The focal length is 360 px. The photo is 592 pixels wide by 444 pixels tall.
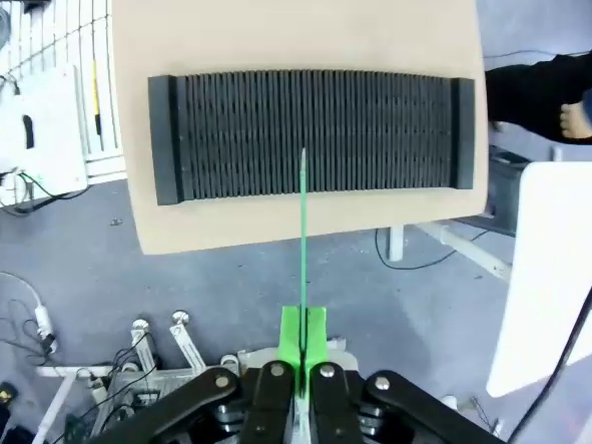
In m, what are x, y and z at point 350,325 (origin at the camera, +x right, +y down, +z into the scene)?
(0.264, 0.502, 1.682)

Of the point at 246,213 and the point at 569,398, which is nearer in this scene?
the point at 246,213

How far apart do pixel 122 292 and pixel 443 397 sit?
6.406 feet

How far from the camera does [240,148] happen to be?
19.38 inches

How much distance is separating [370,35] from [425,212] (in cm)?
30.4

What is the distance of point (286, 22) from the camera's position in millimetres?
473

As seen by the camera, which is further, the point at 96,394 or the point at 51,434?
the point at 51,434

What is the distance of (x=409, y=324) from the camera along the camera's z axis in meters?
1.73

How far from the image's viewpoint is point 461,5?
0.49 meters

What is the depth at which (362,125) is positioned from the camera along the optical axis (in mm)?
507

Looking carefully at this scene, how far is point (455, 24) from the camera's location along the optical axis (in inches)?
19.67

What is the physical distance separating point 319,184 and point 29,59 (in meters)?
0.64

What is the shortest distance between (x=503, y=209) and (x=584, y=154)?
3.635 ft

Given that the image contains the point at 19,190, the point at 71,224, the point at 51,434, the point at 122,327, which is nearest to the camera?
the point at 19,190

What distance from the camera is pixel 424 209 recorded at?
0.58 metres

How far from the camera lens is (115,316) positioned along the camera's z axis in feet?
4.95

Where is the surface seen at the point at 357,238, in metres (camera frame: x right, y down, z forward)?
(0.270, 0.070, 1.567)

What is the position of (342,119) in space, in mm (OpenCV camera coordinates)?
(67, -148, 502)

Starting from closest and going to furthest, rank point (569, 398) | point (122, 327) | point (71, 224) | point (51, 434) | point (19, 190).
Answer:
point (19, 190) → point (71, 224) → point (122, 327) → point (51, 434) → point (569, 398)

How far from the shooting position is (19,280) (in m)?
1.40

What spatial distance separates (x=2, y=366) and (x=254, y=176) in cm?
218.2

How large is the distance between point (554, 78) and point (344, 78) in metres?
0.74

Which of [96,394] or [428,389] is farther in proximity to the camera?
[428,389]
